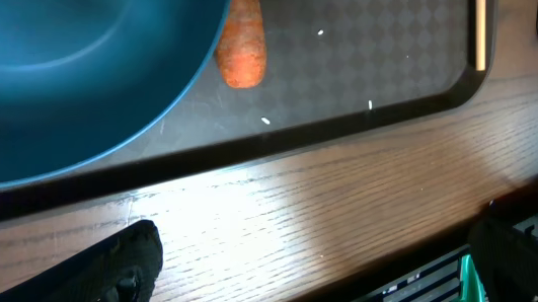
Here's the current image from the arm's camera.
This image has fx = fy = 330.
If a grasp were aimed at the exact centre of this view, on which side of the dark blue bowl at (106, 4) would the gripper close, left or right? Answer in JSON.

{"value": "right"}

Is the horizontal gap from the dark blue bowl at (106, 4) to the left edge bigger than half the image width? Answer in JSON.

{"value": "no"}

